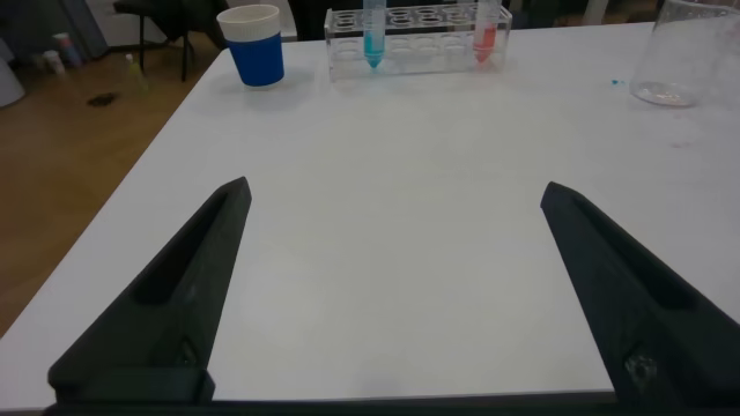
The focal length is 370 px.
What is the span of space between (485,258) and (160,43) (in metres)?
3.112

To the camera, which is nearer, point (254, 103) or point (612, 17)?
point (254, 103)

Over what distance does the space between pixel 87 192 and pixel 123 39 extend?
1.778 meters

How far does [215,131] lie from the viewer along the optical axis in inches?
16.98

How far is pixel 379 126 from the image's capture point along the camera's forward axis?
422 mm

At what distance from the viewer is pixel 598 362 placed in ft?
0.719

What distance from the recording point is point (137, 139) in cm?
180.6

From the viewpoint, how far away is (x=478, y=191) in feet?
1.096

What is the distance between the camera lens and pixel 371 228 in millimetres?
308

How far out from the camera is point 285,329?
244 millimetres

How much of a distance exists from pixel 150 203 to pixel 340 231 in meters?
0.183

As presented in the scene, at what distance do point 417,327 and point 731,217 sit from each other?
0.273 m

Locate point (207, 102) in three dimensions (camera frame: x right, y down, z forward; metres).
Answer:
(-0.204, -0.137, 0.487)

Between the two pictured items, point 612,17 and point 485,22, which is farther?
point 612,17

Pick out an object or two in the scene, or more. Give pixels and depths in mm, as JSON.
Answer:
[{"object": "blue tube", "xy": [375, 32], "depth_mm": 472}]

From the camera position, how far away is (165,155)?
0.400 m

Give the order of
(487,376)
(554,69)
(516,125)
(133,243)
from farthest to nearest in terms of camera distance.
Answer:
(554,69), (516,125), (133,243), (487,376)

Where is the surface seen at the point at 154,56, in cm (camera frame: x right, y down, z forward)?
(-148.6, -107.0, 262.7)
